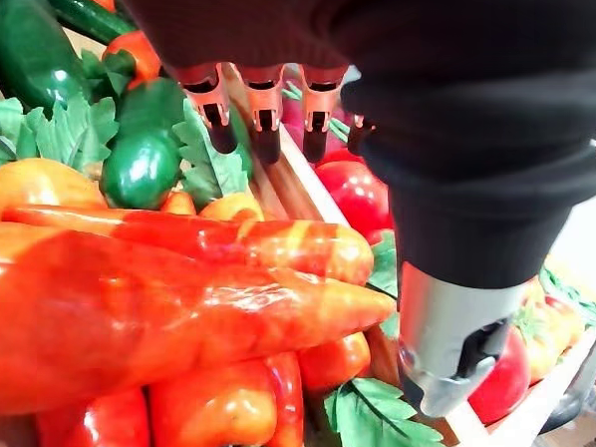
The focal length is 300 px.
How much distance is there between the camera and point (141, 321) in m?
0.077

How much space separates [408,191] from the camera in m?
0.063

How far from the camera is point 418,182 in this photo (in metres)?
0.060

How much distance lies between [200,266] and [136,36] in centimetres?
26.6

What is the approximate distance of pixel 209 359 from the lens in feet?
0.294

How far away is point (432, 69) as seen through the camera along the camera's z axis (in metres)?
0.048

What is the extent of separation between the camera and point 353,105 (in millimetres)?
63

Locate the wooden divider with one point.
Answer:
(286,183)

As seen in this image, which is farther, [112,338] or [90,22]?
[90,22]

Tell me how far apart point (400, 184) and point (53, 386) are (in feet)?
0.300

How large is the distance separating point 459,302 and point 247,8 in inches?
3.23

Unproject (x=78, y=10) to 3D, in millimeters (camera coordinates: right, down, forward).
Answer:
(-191, -184, 267)

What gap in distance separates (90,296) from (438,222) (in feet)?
0.273

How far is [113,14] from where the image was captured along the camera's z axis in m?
0.293

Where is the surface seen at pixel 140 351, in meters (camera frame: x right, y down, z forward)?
(-0.041, 0.033, 0.077)

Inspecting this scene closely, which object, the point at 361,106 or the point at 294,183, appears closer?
the point at 361,106

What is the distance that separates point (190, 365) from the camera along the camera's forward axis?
8.8cm

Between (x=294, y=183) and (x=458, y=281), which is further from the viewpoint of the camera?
(x=294, y=183)
